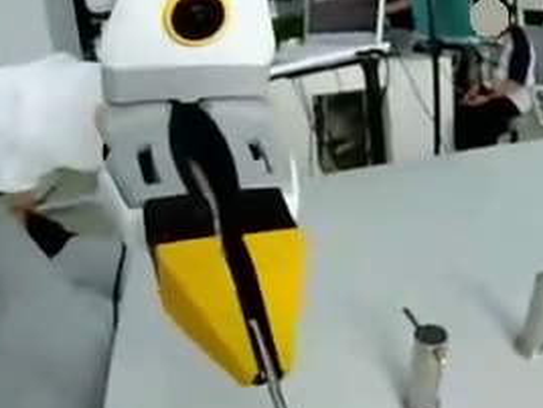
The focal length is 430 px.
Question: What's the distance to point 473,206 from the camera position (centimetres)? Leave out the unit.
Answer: 49.5

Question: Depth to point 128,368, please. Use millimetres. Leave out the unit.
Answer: 316

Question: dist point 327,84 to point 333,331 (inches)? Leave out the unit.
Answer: 70.5

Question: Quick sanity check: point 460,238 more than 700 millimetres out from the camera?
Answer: no

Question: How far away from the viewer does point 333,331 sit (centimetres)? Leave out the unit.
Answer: 32.9

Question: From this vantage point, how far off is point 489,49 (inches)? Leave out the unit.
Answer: 81.6

